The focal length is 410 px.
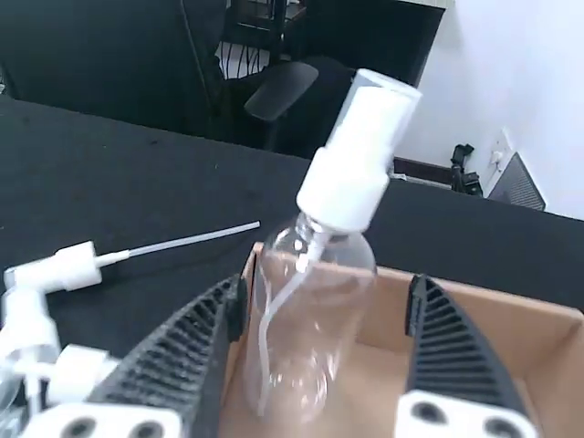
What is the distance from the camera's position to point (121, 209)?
257 mm

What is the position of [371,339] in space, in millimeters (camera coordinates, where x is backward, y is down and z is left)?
(-212, 64, -43)

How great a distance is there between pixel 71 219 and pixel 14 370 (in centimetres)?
10.0

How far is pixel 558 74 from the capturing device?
1055 millimetres

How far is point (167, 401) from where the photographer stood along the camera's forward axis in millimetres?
82

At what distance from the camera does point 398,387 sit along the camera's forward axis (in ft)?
0.650

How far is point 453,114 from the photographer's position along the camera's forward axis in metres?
1.534

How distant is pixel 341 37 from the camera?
1471 millimetres

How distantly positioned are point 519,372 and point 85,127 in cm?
32.5

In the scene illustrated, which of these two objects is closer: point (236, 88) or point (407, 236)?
point (407, 236)

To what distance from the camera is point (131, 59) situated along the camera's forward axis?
586mm

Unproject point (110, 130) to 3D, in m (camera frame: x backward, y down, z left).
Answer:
(-0.317, -0.064, 0.134)

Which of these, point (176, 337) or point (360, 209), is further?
point (360, 209)

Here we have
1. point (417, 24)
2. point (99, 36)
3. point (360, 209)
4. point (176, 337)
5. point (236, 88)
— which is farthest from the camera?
point (417, 24)

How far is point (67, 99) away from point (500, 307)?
2.120 ft

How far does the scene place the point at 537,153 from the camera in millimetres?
1081

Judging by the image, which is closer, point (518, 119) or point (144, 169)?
point (144, 169)

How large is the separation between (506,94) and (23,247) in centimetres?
145.9

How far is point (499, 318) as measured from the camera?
191 millimetres

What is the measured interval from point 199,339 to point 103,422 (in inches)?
1.13

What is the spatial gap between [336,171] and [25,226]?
0.205 meters

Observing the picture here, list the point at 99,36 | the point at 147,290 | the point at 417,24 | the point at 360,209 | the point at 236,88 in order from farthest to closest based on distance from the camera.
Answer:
1. the point at 417,24
2. the point at 236,88
3. the point at 99,36
4. the point at 147,290
5. the point at 360,209

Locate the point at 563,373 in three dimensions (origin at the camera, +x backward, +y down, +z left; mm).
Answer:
(-190, 73, -127)
